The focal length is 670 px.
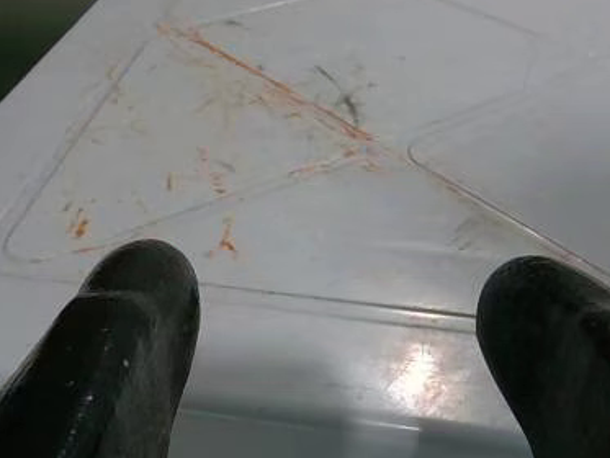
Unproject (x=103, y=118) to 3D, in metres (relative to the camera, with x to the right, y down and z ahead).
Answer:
(-0.065, -0.036, 0.214)

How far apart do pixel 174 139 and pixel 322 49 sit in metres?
0.08

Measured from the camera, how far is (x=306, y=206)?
0.18 m

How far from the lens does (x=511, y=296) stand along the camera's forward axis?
9.6cm

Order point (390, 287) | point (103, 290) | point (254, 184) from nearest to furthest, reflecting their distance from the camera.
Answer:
point (103, 290), point (390, 287), point (254, 184)

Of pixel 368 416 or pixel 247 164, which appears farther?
pixel 247 164

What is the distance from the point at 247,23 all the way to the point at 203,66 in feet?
0.14

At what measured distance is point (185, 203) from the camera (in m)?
0.18

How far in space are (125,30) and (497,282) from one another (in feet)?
0.70

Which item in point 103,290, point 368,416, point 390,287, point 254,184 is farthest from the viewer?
point 254,184

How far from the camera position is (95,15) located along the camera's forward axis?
0.28 metres

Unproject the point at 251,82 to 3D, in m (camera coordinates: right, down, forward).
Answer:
(-0.019, -0.052, 0.237)

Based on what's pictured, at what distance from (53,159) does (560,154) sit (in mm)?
154

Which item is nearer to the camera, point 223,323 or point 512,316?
point 512,316

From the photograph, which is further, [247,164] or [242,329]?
[247,164]

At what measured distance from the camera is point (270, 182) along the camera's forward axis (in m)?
0.19

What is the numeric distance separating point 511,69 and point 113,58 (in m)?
0.15

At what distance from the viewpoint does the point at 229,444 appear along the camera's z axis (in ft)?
0.46

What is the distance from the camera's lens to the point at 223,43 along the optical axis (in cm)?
26.1

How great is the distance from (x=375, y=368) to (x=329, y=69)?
13.8cm

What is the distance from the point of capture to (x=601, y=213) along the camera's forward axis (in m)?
0.19

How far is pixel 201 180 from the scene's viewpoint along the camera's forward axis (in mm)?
191

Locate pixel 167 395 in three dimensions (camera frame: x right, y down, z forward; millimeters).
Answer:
(-18, 22, 89)
